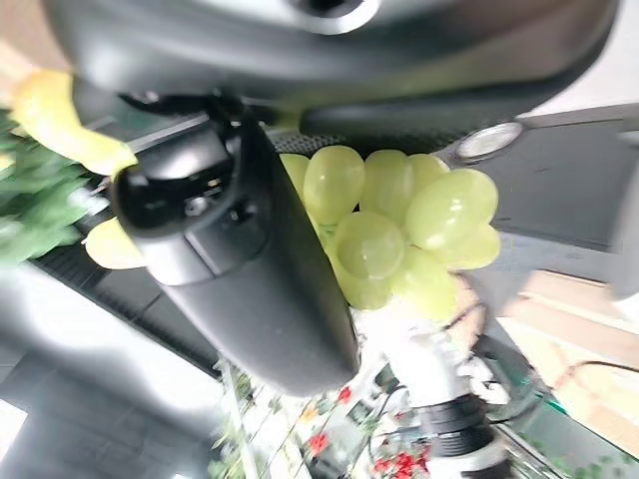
Depth estimate for pixel column 340, row 184, please.
(1) 0.095 m (2) 0.050 m (3) 0.014 m (4) 0.026 m
1
Judging from the image, how far is pixel column 178, row 36 from pixel column 605, row 395?
(1) 2.210 m (2) 4.822 m (3) 0.464 m (4) 1.013 m
4
What's the depth to pixel column 286, row 193?
(1) 0.064 m (2) 0.123 m
1
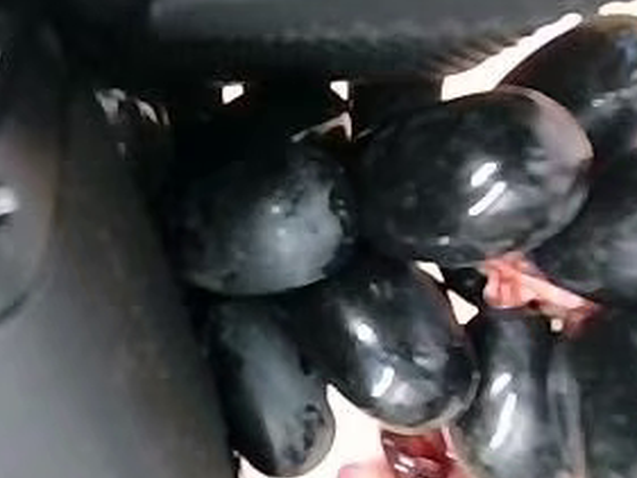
Depth estimate for pixel column 513, row 438, please.
(1) 0.139 m (2) 0.094 m (3) 0.301 m (4) 0.204 m
2
Judging from the image, how far is pixel column 472, row 35 from pixel column 513, row 438?
(1) 0.053 m (2) 0.035 m (3) 0.081 m
1
What's the depth to pixel column 472, row 35?
(1) 0.068 m (2) 0.282 m (3) 0.138 m
1
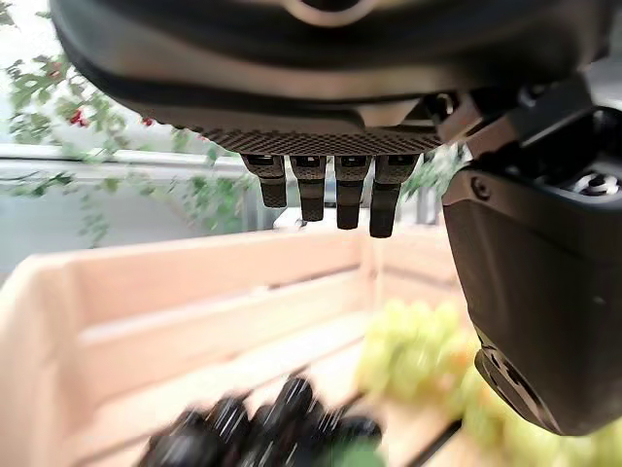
Depth estimate for pixel column 50, row 132, please.
(1) 0.197 m (2) 0.363 m (3) 0.106 m (4) 0.670 m
4
Judging from the image, how far is pixel column 92, row 372 from pixel column 434, row 271?
(1) 0.342 m (2) 0.523 m (3) 1.222 m (4) 0.799 m
1
What's the depth to pixel column 527, row 377?
(1) 0.131 m (2) 0.082 m
2
